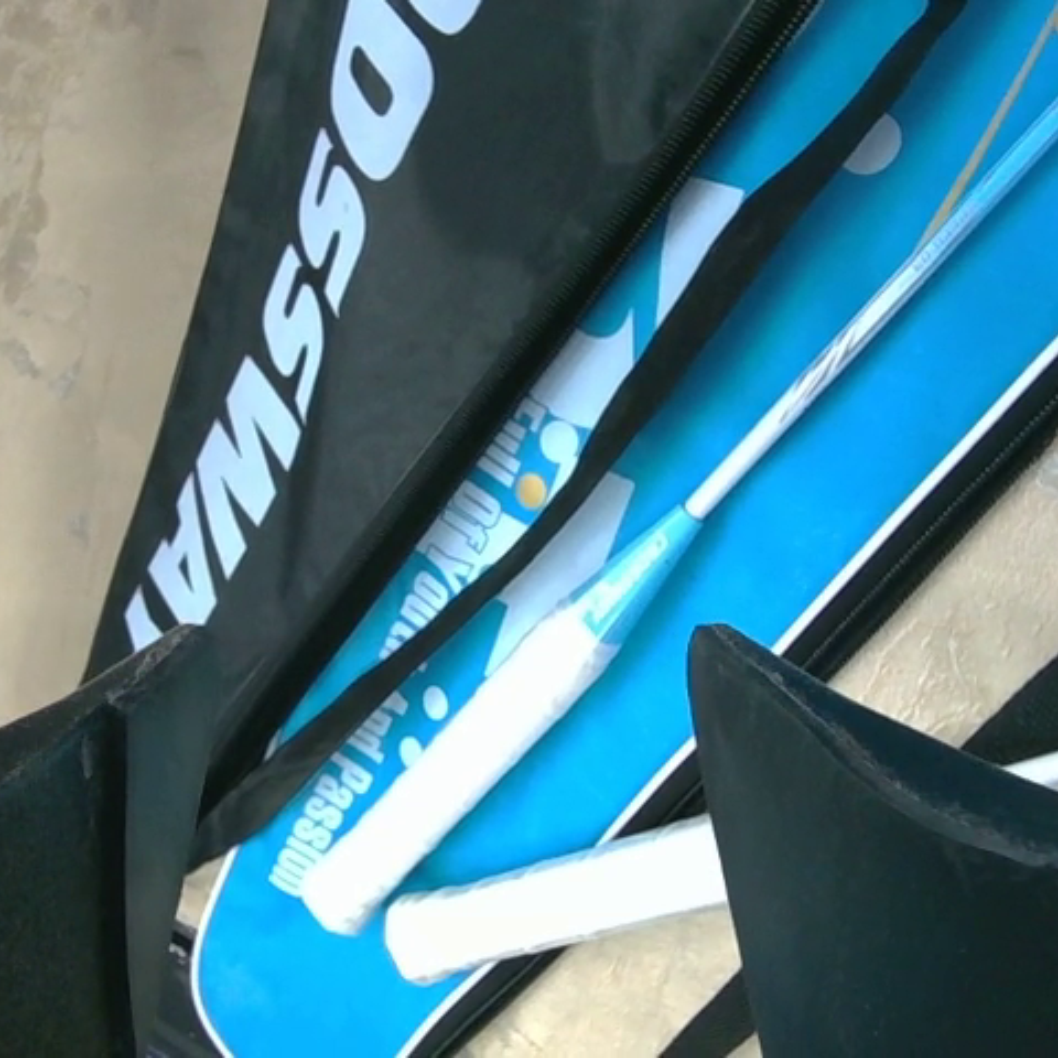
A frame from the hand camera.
The width across the white grip tape seen at (552, 666) works out to 25 mm.
Looking at the white grip tape seen at (552, 666) and the blue cover seen at (292, 981), the camera sits closer to the white grip tape.
